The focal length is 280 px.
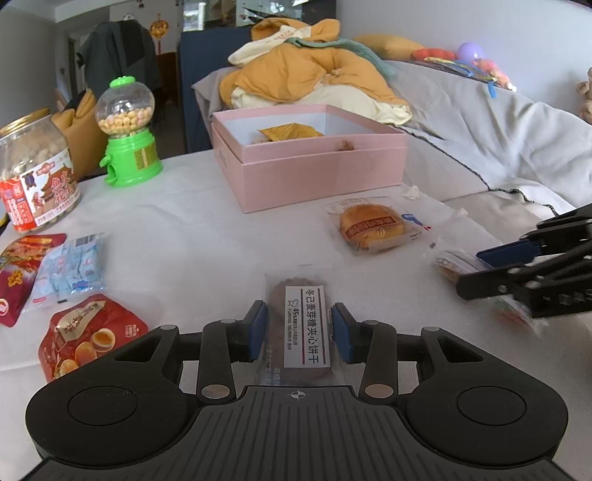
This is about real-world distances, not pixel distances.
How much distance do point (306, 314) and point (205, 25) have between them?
1.689m

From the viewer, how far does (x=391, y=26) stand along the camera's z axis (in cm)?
106.5

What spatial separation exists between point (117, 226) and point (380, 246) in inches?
10.00

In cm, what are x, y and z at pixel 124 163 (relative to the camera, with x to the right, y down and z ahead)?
(-23.1, -10.9, 30.8)

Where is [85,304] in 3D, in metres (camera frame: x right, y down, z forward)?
(-0.147, 0.042, 0.148)

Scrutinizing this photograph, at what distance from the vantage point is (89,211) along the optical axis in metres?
0.266

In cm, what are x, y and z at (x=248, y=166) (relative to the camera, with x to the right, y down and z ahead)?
(-4.3, -7.0, 23.9)

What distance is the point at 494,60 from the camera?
2.242 ft

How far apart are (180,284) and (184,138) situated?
63.46 inches

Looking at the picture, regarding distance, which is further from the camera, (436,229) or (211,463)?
(436,229)

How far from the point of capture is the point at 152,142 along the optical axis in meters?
0.336

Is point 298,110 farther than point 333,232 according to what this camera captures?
Yes

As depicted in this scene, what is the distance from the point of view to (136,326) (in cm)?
13.9

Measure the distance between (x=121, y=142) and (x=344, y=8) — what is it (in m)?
1.765

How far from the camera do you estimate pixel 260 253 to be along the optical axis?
0.713 feet

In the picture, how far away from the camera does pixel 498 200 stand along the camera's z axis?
51.4 cm

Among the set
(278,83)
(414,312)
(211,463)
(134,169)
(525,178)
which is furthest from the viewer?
(278,83)

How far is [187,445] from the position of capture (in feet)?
0.132

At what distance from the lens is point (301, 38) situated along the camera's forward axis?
98.6 centimetres

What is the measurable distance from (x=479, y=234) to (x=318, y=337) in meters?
0.221

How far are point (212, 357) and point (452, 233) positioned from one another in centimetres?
25.7

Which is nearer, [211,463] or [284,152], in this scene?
[211,463]

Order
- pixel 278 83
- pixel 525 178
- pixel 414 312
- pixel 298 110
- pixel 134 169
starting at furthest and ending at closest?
pixel 278 83
pixel 525 178
pixel 298 110
pixel 134 169
pixel 414 312
